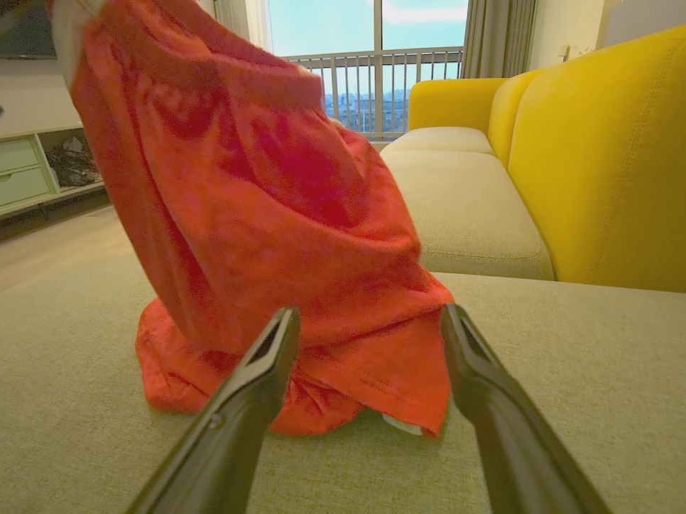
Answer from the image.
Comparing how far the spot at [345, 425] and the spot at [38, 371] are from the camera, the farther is the spot at [38, 371].
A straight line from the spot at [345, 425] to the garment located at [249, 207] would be 15.5 cm long.
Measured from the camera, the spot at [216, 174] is 20.6 cm away.
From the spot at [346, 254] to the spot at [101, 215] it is 248.2 cm.
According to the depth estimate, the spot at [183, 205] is 20.5 cm from the camera.
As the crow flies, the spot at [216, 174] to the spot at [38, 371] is 27.1 cm.
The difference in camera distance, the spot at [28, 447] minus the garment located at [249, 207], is 3.7 cm.
